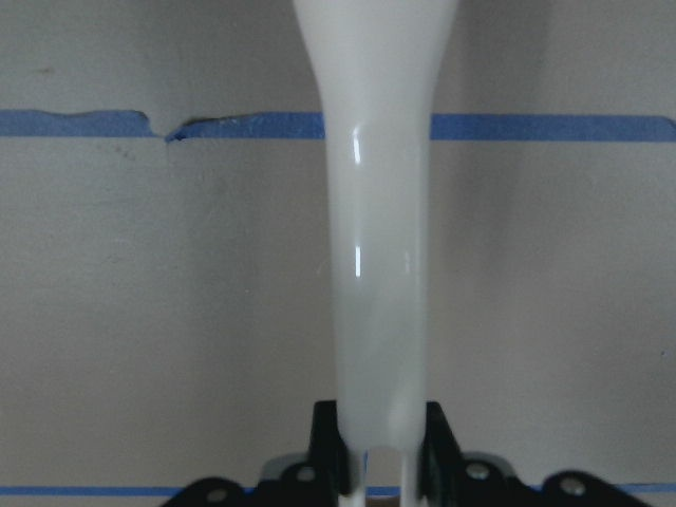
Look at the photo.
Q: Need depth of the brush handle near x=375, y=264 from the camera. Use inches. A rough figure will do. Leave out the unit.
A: 5
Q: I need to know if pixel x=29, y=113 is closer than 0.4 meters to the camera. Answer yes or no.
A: Yes.
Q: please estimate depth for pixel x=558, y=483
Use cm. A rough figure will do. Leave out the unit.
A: 11
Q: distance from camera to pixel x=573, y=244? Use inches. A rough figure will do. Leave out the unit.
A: 8
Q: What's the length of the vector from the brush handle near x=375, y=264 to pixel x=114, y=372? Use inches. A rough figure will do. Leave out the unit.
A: 7
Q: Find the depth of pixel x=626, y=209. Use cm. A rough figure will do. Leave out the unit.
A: 20
